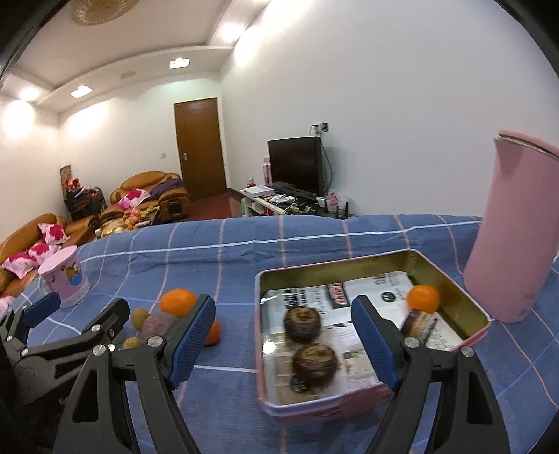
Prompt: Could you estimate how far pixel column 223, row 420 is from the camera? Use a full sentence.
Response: From the lens, pixel column 223, row 420 is about 4.6 in away.

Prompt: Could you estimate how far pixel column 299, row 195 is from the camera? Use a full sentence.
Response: From the lens, pixel column 299, row 195 is about 67.6 in away.

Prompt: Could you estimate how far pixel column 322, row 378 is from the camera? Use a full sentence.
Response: From the lens, pixel column 322, row 378 is about 5.4 in away.

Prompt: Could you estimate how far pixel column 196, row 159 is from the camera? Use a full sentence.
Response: From the lens, pixel column 196, row 159 is about 149.8 in away.

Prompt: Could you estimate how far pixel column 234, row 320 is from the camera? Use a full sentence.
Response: From the lens, pixel column 234, row 320 is about 8.8 in away.

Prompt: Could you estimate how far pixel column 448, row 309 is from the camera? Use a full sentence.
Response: From the lens, pixel column 448, row 309 is about 6.9 in away.

